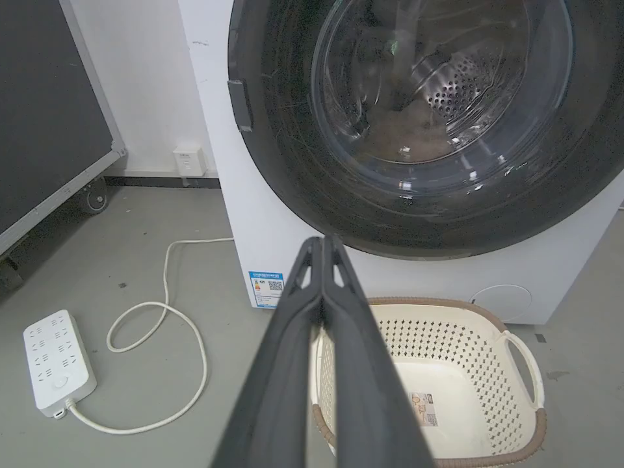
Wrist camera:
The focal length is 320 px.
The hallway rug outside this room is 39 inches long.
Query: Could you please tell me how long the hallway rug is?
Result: 39 inches
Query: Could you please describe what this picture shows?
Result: A gripper reaches toward a white front-loading washing machine with a cream laundry basket in front of it and a white power strip on the grey floor to the left.
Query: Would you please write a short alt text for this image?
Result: A robot gripper in front of a white washing machine and a cream basket.
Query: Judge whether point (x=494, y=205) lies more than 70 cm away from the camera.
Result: no
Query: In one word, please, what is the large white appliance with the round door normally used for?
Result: Laundry
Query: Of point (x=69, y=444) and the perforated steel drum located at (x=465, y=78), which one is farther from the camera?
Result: point (x=69, y=444)
